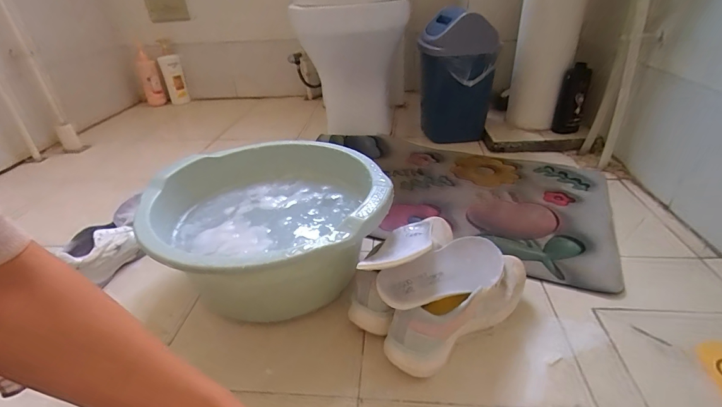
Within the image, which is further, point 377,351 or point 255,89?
point 255,89

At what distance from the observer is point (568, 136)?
3.448 ft

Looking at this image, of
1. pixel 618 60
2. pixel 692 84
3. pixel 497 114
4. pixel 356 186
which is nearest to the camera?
pixel 356 186

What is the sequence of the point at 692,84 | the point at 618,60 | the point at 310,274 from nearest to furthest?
the point at 310,274 → the point at 692,84 → the point at 618,60

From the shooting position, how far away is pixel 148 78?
1.673 meters

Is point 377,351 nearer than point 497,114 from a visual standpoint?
Yes

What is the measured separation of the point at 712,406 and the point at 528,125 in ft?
2.811

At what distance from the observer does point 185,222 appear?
0.660 meters

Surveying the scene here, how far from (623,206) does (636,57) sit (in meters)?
0.356

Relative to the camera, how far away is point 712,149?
2.659 ft

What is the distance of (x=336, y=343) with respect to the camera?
548 millimetres

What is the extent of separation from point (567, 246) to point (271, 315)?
56.2 centimetres

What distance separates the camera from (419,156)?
42.13 inches

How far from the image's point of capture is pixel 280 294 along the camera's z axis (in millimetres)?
593

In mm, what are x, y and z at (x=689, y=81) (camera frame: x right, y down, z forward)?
(706, -262, 792)

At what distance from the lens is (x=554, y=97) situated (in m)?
1.076

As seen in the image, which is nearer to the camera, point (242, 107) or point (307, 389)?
point (307, 389)

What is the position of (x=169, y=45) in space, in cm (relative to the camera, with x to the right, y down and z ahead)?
(-88.4, -72.9, 170.0)

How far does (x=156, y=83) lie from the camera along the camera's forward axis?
66.57 inches

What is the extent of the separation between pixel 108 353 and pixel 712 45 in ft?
3.570

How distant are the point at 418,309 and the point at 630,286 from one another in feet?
1.333

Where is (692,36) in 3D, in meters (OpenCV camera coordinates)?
(0.689, -0.346, 0.766)

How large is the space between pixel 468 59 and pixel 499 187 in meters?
0.365
